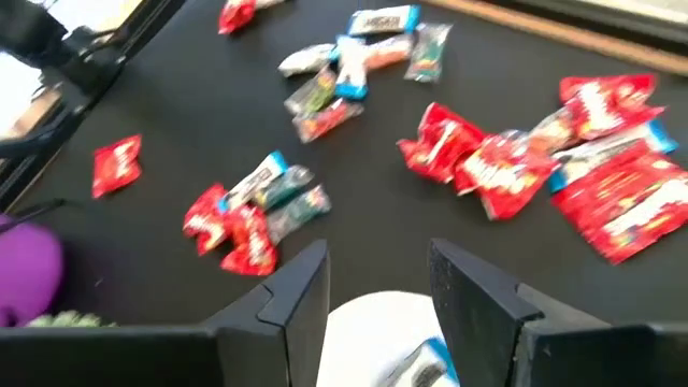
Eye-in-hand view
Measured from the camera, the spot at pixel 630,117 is 29.0cm away.
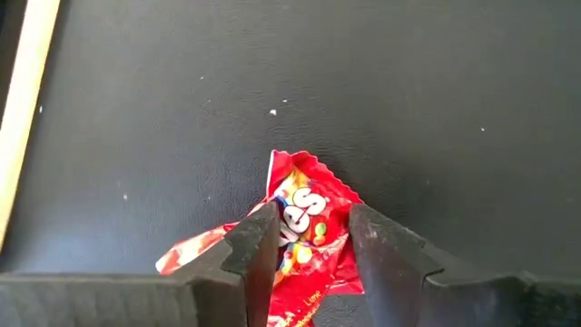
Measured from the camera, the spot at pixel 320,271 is 9.6cm away.
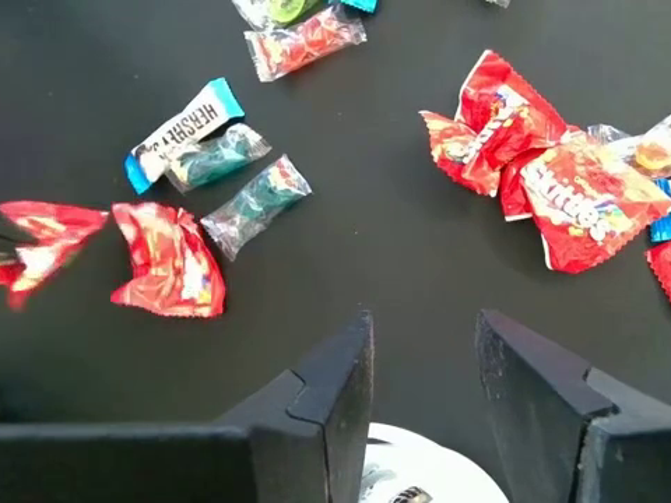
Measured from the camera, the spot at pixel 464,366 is 25.6cm away.
